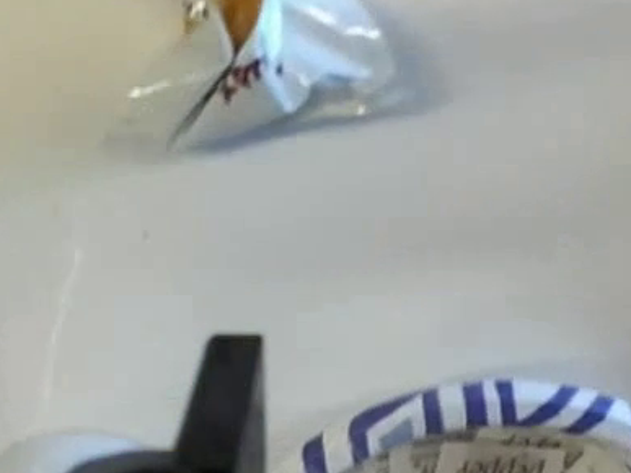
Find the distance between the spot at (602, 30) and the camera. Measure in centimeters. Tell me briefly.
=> 29.2 cm.
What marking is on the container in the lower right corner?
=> Blue stripes on white
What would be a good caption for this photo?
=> A clear plastic package and a bowl holding packets sit on a pale surface.
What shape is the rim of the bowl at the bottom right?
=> Curved and rounded
